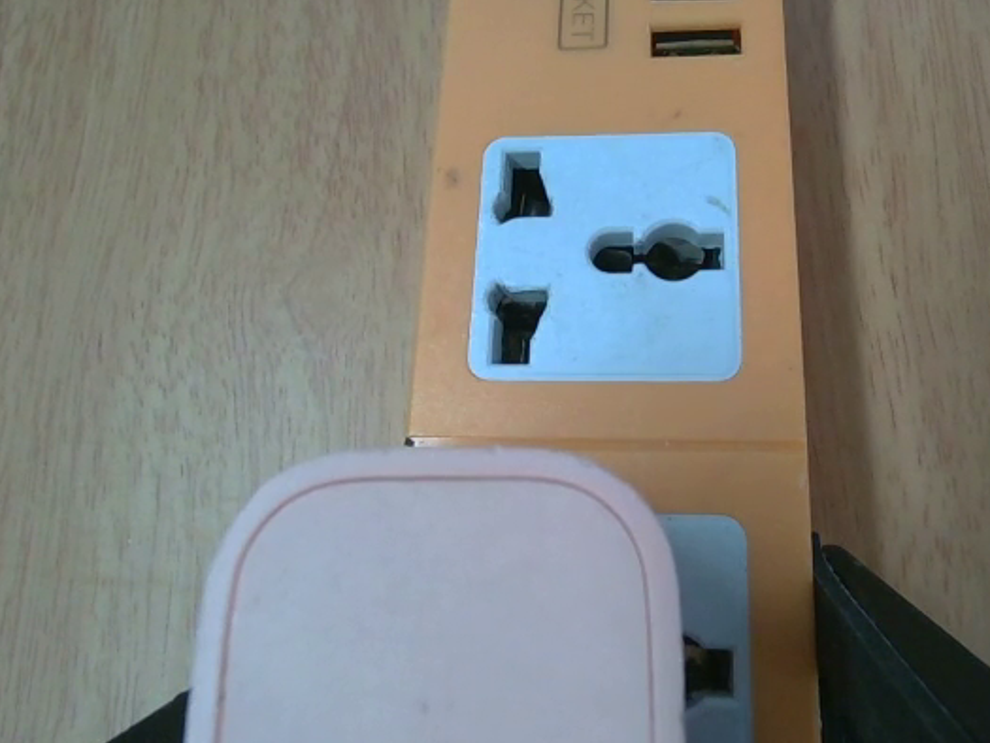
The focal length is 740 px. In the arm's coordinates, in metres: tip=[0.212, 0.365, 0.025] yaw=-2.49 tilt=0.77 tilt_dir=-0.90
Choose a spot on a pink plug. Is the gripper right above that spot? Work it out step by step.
Pink plug: at (436, 634)
Where the gripper would land: (595, 589)
Error right in the image ≈ -0.008 m
Error up in the image ≈ -0.001 m
Image right, in the arm's axes = (cos(yaw), sin(yaw)) = (cos(-2.49), sin(-2.49)) = (-0.795, -0.606)
Image up, in the arm's axes = (-sin(yaw), cos(yaw)) = (0.606, -0.795)
Move = error right × image right + error up × image up = -0.008 × (-0.795, -0.606) + (-0.001) × (0.606, -0.795) = (0.006, 0.006) m
Goal = tip + move = (0.212, 0.365) + (0.006, 0.006) = (0.218, 0.371) m
Length of the move = √(0.006² + 0.006²) = 0.008 m
Lined up (within 0.02 m)? 0.008 < 0.02, so yes
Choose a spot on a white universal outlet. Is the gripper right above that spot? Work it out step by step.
White universal outlet: at (606, 257)
Where the gripper would land: (595, 589)
Error right in the image ≈ 0.002 m
Error up in the image ≈ 0.042 m
Image right, in the arm's axes = (cos(yaw), sin(yaw)) = (cos(-2.49), sin(-2.49)) = (-0.795, -0.606)
Image up, in the arm's axes = (-sin(yaw), cos(yaw)) = (0.606, -0.795)
Move = error right × image right + error up × image up = 0.002 × (-0.795, -0.606) + 0.042 × (0.606, -0.795) = (0.024, -0.035) m
Goal = tip + move = (0.212, 0.365) + (0.024, -0.035) = (0.236, 0.330) m
Length of the move = √(0.024² + (-0.035)²) = 0.042 m
Lined up (within 0.02 m)? 0.042 ≥ 0.02, so no
